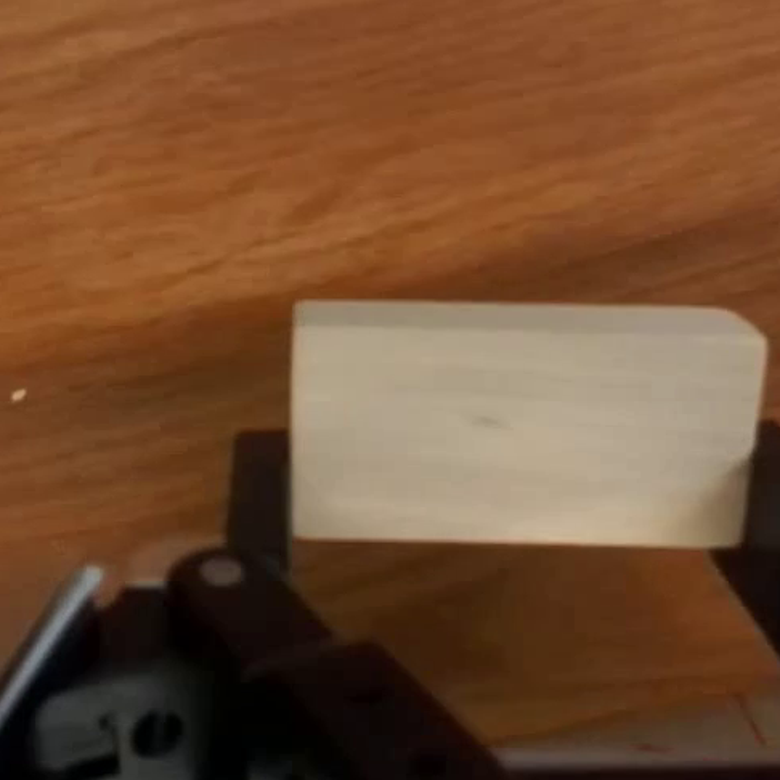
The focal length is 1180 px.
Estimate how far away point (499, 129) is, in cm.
20.0
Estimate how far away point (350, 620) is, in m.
0.230
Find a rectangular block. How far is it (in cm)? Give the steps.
Location: (499, 421)
Edges: (292, 418), (754, 429)
Apparent span = sqrt((754 - 292)**2 + (429 - 418)**2) = 462 px
True span ~ 6.0 cm
Depth = focal length * true span / apparent span = 1180 * 6.0 / 462 = 15.3 cm
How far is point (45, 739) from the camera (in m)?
0.107
